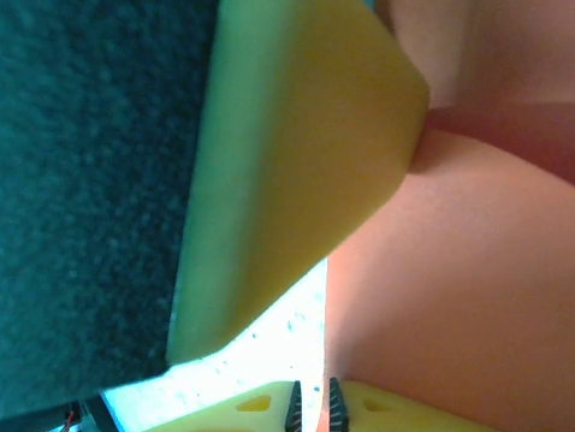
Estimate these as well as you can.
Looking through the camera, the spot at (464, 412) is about 3 in away.
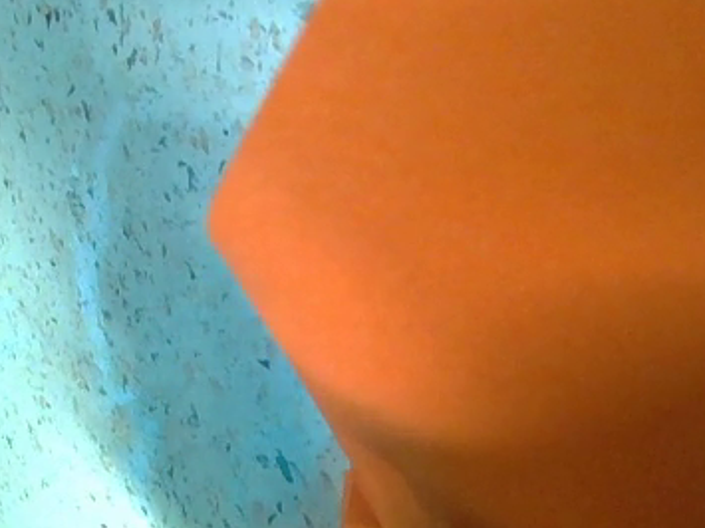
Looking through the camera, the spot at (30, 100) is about 6 in away.
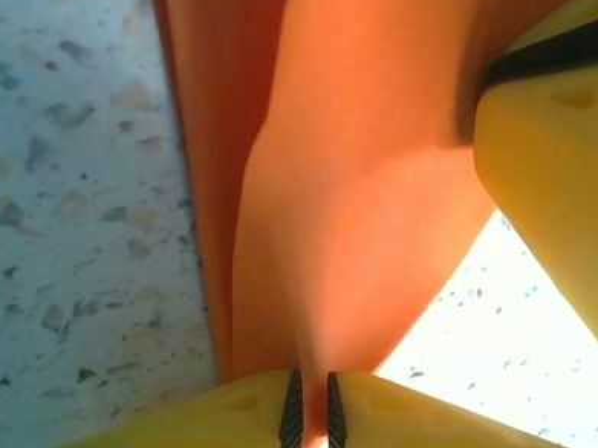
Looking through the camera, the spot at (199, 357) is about 3 in away.
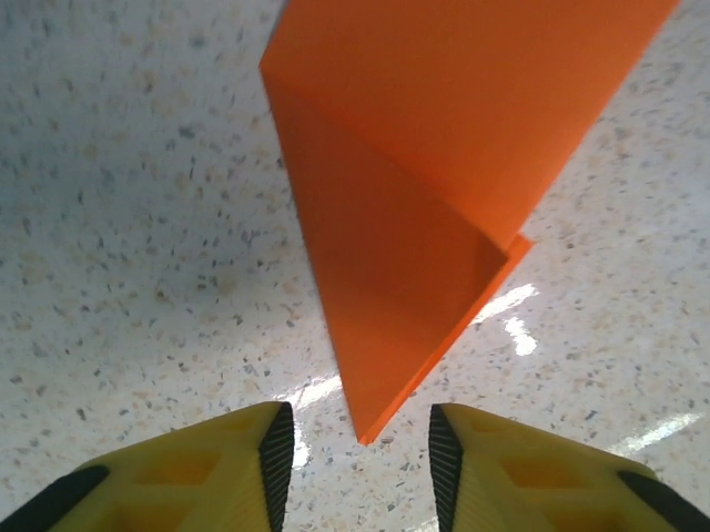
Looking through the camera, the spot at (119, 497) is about 2 in away.
